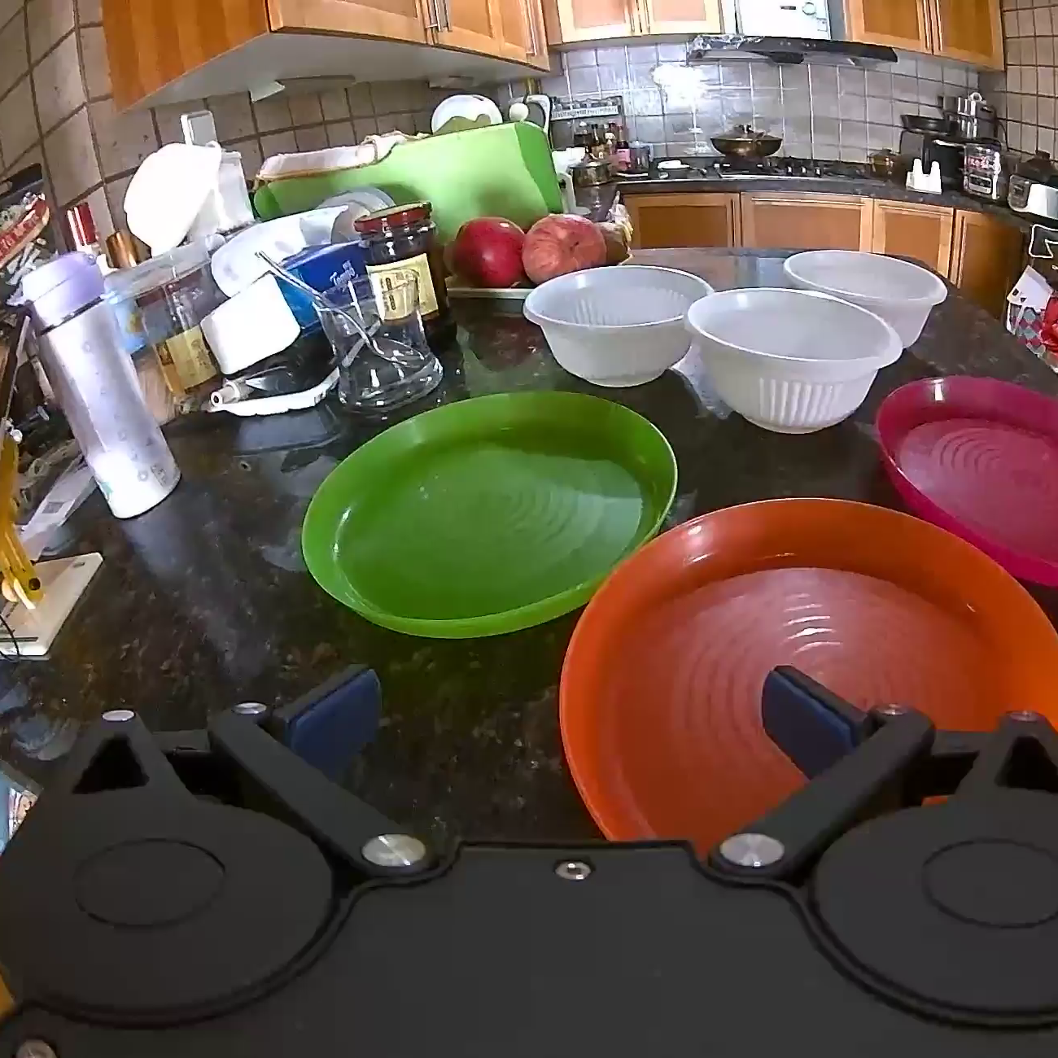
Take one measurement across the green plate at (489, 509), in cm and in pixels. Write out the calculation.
True span ≈ 17.8 cm
Edges: (304, 560), (677, 470)
Span in pixels = √((677 - 304)² + (560 - 470)²) = 384 px
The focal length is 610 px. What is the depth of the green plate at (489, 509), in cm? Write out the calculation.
Distance from the camera = focal length · true span / span in pixels = 610 · 17.8 / 384 = 28.3 cm
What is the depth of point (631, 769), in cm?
18.1
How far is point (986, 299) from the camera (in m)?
2.185
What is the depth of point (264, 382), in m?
0.413
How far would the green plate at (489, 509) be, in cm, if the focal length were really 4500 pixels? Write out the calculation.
Distance from the camera = focal length · true span / span in pixels = 4500 · 17.8 / 384 = 208.6 cm
